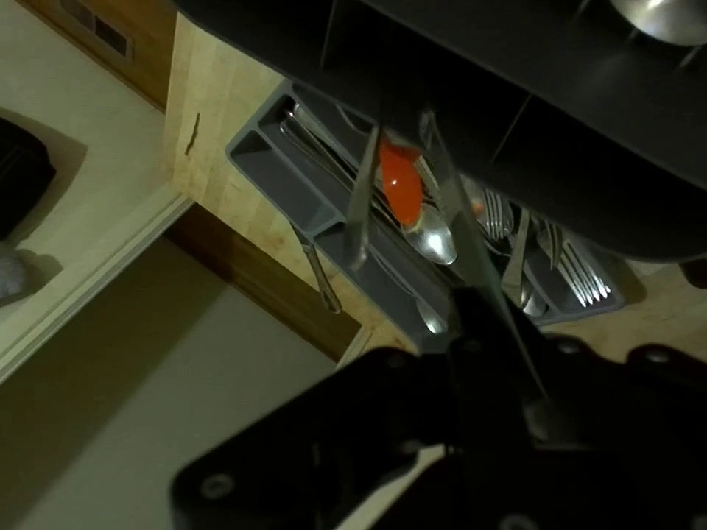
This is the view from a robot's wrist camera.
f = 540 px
Could you estimate how far the dark caddy @ <568, 110> is from the camera in feet? Answer 'None' if you can't see it.
=> 0.7 ft from the camera.
distance camera the point at <144, 140>
(in feet)
=> I'd estimate 7.2 ft.
Tell me how far into the scene the point at <550, 48> sits, measured from the camera. (in feet)
=> The point at <550, 48> sits about 0.8 ft away.
